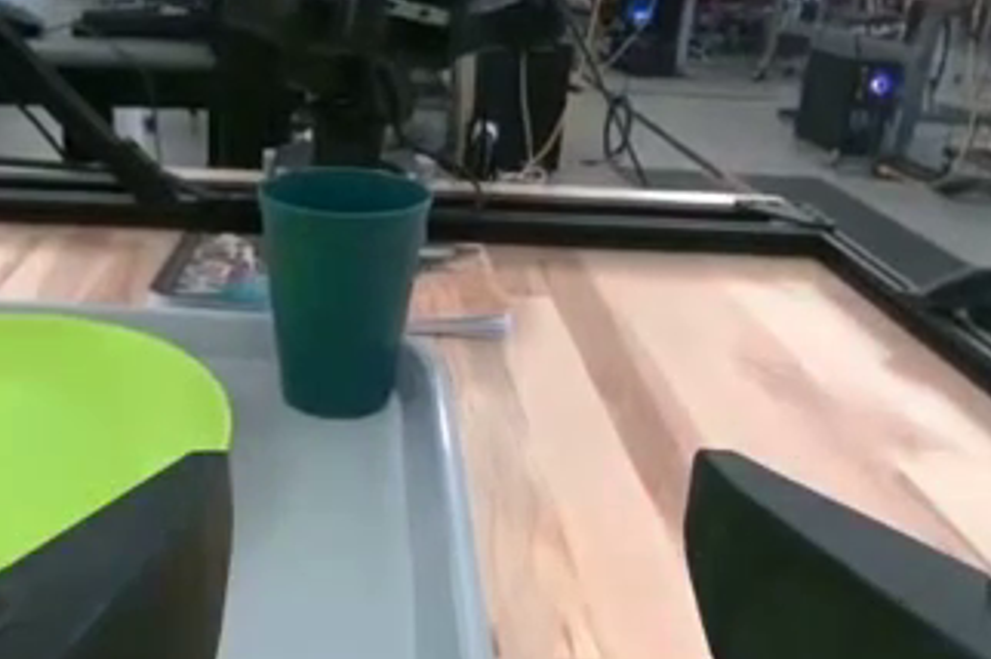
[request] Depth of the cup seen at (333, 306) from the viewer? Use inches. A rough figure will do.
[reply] 18 inches.
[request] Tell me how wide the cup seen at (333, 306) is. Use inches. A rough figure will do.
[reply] 3 inches.
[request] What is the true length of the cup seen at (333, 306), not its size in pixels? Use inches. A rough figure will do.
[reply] 5 inches.
